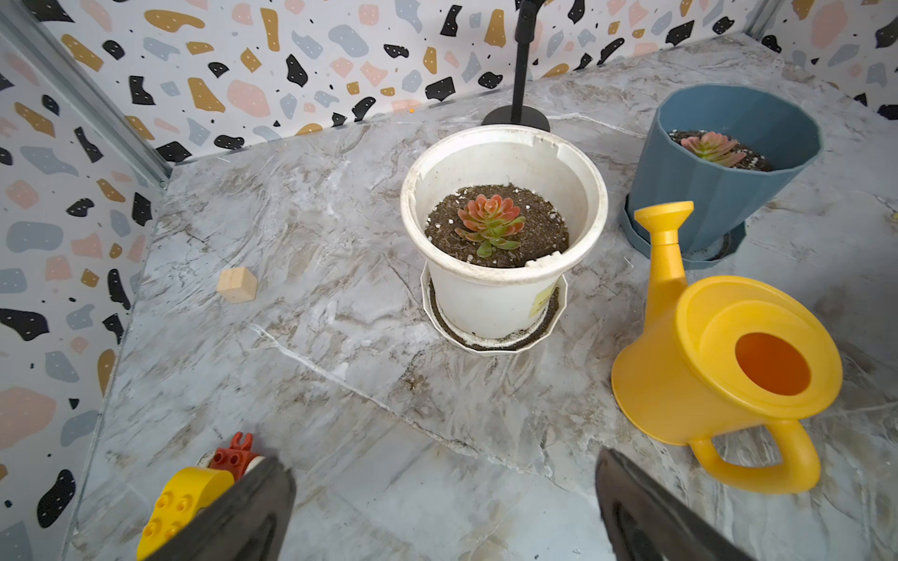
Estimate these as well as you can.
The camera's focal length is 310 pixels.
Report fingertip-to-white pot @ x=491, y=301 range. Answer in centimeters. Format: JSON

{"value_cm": 18.1}

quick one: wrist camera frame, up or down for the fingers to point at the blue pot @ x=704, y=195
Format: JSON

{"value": "up"}

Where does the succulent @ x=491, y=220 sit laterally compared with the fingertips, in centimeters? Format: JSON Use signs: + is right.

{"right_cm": 4.3}

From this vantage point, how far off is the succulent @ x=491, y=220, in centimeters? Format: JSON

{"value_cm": 28.2}

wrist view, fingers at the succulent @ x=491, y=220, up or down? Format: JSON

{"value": "up"}

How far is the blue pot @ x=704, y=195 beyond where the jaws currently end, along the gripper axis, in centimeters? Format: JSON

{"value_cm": 23.9}

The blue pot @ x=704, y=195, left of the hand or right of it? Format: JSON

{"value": "right"}

